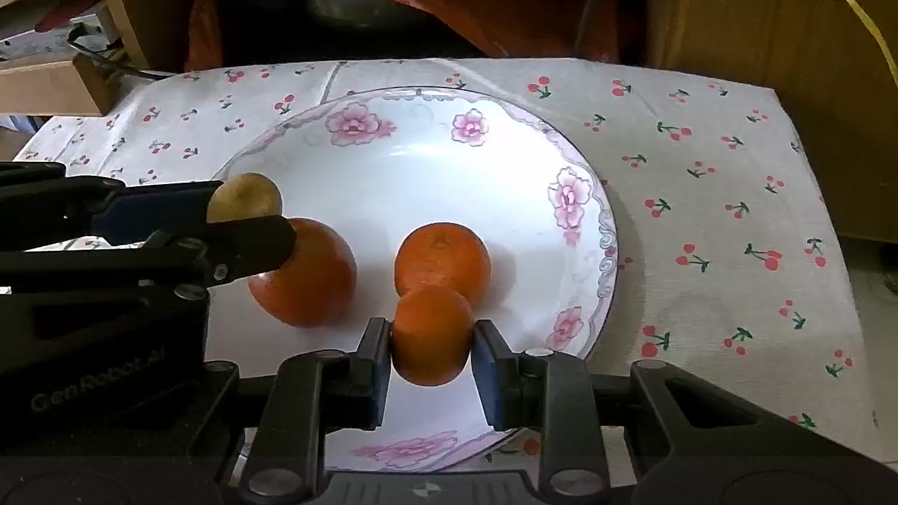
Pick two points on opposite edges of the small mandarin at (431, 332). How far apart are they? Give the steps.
Actual span: about 2.8 cm
Edge pixels: (423, 385), (439, 285)
Apparent span = sqrt((439 - 423)^2 + (385 - 285)^2) = 101 px
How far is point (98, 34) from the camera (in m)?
0.353
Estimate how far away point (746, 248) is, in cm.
19.5
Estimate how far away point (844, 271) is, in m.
0.176
